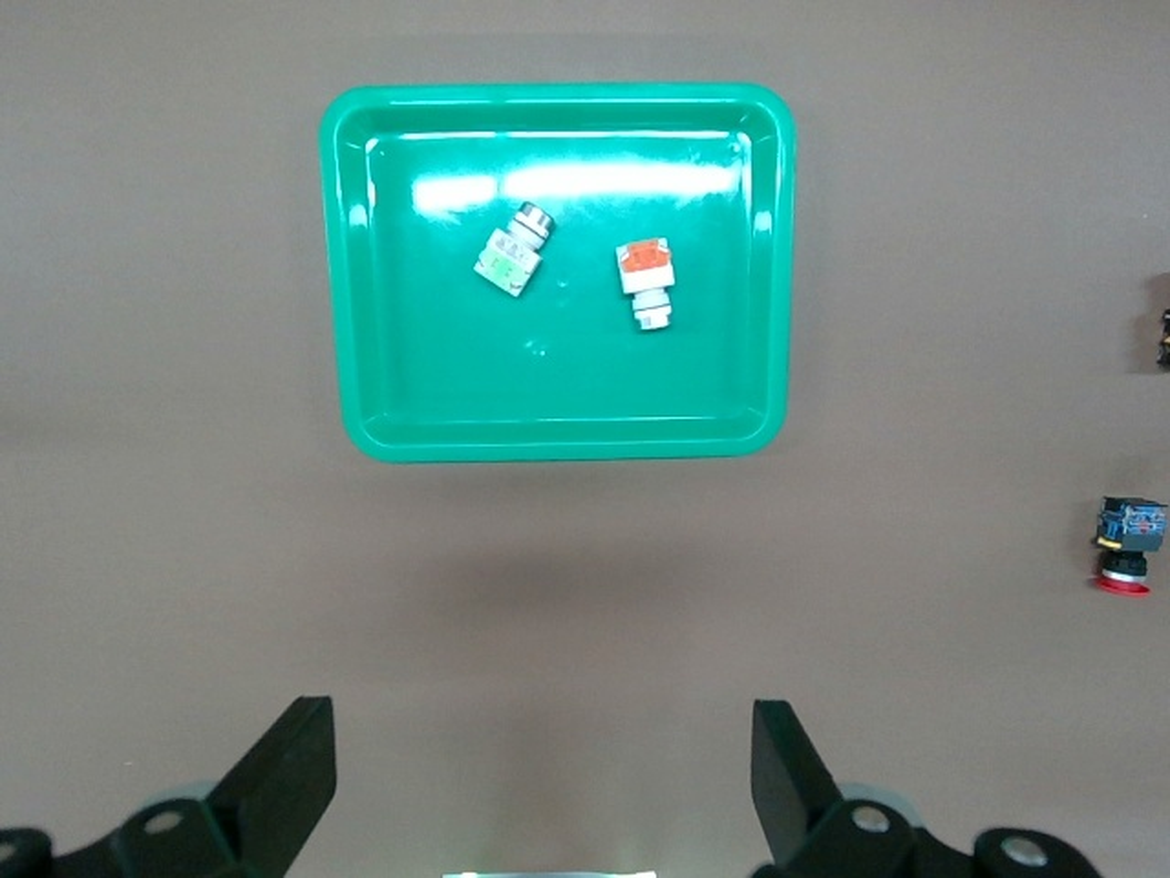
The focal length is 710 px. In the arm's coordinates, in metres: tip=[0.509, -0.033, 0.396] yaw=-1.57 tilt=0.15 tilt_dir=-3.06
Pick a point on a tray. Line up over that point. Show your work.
Tray: at (558, 439)
Where the gripper would land: (570, 406)
Gap right in the picture: about -0.009 m
Gap up in the picture: about -0.021 m
Picture right, in the arm's axes = (cos(yaw), sin(yaw)) = (cos(-1.57), sin(-1.57)) = (0.001, -1.000)
Picture up, in the arm's axes = (-sin(yaw), cos(yaw)) = (1.000, 0.001)
Move = gap right * picture right + gap up * picture up = -0.009 * (0.001, -1.000) + (-0.021) * (1.000, 0.001) = (-0.021, 0.009) m
New position = tip + move = (0.509, -0.033) + (-0.021, 0.009) = (0.488, -0.024) m
Distance to move = sqrt((-0.021)^2 + 0.009^2) = 0.023 m
Lined up to begin with (within 0.02 m)? 0.023 >= 0.02, so no
